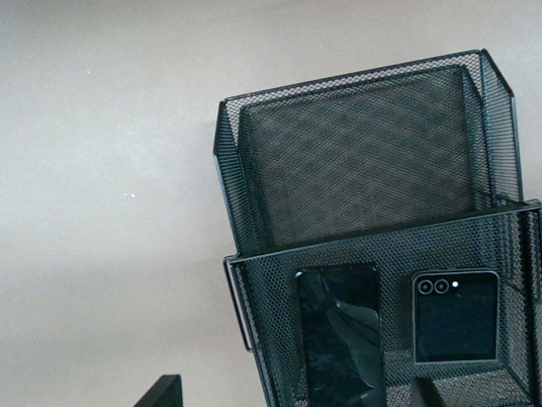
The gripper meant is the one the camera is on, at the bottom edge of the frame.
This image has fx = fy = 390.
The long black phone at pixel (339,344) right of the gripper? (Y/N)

Y

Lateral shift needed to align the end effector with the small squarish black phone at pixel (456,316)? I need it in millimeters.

Right by 122 mm

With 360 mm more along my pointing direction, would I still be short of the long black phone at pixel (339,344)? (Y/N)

N

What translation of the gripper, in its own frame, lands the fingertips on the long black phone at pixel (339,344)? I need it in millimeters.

Right by 24 mm, then down by 46 mm, then forward by 170 mm

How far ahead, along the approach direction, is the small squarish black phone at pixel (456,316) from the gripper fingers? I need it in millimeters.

162 mm

